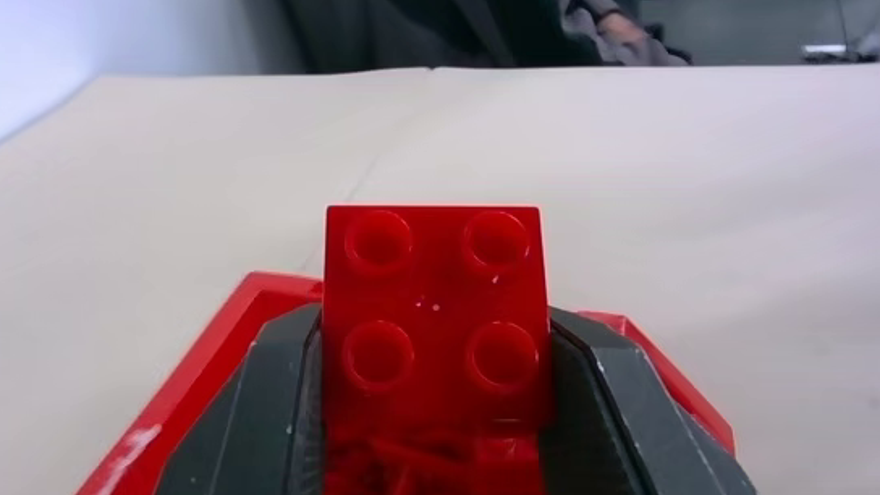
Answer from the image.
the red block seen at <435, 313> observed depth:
0.09 metres
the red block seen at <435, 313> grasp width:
0.03 metres
